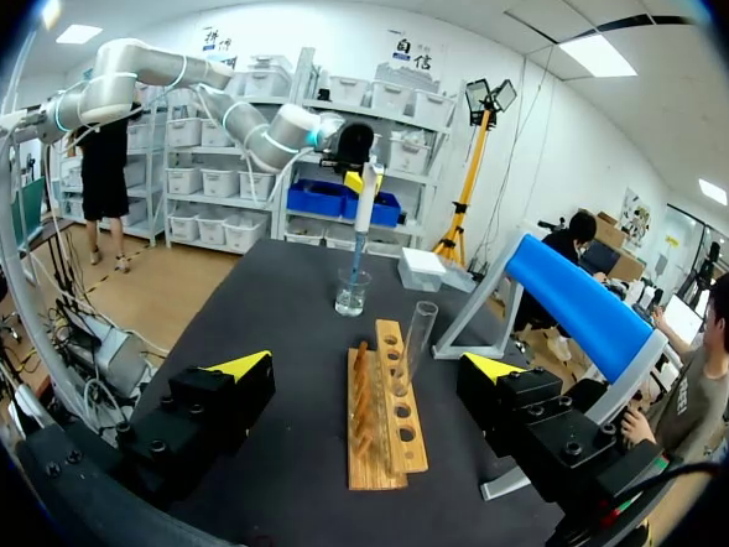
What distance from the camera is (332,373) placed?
0.395 m

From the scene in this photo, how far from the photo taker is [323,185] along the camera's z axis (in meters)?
2.261

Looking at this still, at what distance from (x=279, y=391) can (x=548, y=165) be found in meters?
3.203

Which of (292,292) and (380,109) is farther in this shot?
(380,109)

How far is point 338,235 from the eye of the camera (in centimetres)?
216.2

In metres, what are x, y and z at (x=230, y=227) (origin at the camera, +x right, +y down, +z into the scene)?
(-1.080, -0.367, 1.893)

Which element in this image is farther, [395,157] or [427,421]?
[395,157]

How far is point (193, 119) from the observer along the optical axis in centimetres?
144.8

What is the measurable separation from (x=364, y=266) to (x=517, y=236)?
1.526 ft

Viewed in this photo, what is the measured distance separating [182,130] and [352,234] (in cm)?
173.0

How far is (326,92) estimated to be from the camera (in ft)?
5.588

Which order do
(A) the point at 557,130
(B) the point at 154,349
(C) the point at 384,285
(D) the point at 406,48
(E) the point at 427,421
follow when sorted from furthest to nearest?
(A) the point at 557,130, (D) the point at 406,48, (B) the point at 154,349, (C) the point at 384,285, (E) the point at 427,421

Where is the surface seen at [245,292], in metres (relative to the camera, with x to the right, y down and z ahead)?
(-0.260, 0.043, 0.530)

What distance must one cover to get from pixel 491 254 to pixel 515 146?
1.233 meters

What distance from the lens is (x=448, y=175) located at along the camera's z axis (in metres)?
2.266

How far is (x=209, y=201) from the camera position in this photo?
184.6cm

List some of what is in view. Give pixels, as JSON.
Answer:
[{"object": "white wall", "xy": [275, 31]}]

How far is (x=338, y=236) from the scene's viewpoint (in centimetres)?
215.2
